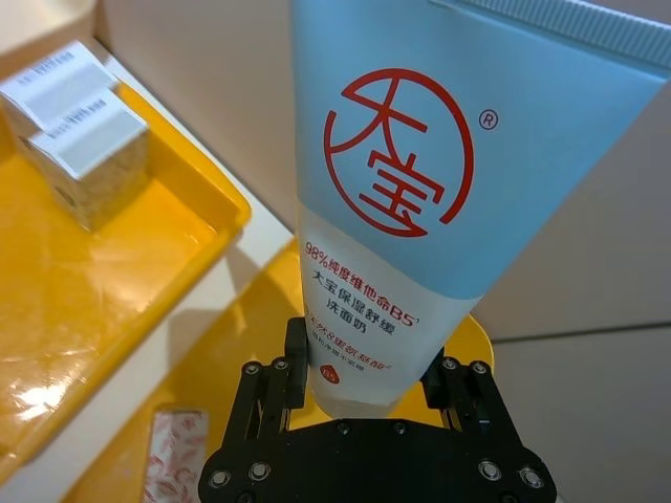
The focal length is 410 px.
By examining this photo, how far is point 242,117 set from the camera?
1.131ft

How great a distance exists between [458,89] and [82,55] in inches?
11.39

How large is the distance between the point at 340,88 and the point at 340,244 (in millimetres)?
42

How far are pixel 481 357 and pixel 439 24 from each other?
1.113ft

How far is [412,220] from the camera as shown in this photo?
91mm

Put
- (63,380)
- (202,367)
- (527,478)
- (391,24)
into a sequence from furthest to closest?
(202,367)
(63,380)
(527,478)
(391,24)

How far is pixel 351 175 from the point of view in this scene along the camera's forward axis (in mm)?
93

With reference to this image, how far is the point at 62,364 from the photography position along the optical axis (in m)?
0.303

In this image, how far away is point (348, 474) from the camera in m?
0.107

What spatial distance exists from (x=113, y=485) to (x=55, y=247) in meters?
0.185

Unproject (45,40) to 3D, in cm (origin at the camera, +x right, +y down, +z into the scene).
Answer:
(-20.6, -15.0, 28.9)

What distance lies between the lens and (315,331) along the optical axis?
0.147m

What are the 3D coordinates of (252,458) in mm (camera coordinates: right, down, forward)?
(-23, 57, 112)

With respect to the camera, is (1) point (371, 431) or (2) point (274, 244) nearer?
(1) point (371, 431)

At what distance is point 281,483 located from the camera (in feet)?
0.346

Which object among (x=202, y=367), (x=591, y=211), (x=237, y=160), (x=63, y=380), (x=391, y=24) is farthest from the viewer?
(x=237, y=160)

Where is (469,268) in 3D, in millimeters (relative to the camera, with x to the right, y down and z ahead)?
(30, 4, 93)

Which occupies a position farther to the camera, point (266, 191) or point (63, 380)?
point (266, 191)

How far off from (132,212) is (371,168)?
0.322m

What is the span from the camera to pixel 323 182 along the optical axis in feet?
0.329

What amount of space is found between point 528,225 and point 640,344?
0.253 m

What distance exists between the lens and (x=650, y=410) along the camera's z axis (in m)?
0.301

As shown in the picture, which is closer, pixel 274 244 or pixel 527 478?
pixel 527 478
